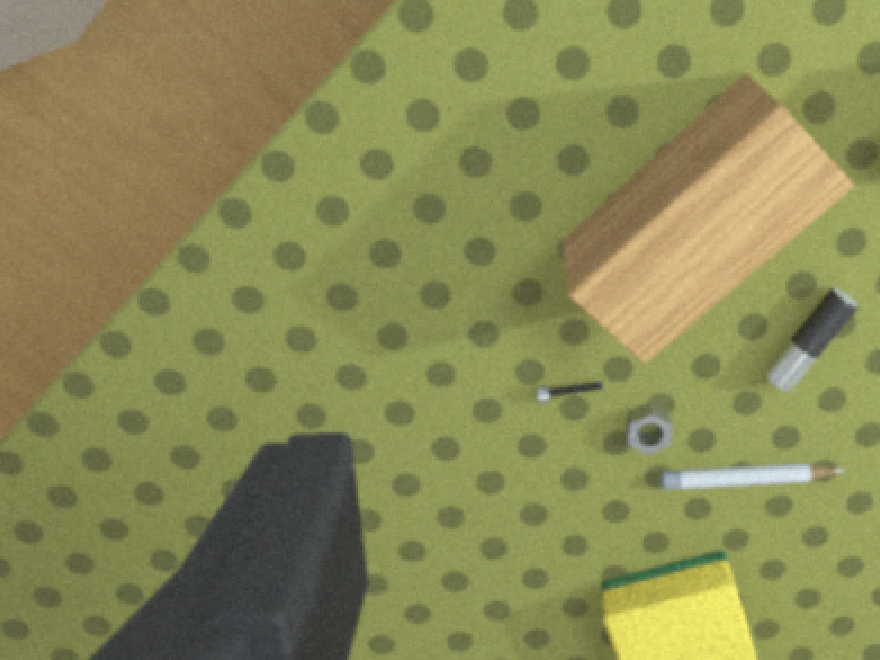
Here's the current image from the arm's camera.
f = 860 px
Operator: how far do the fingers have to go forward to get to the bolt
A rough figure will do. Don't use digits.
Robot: Twenty-five centimetres.
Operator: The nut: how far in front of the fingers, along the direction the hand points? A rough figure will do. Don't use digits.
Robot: Twenty-five centimetres.
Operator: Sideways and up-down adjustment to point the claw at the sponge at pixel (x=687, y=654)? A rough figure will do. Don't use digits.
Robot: Right by five centimetres and down by twenty-eight centimetres.
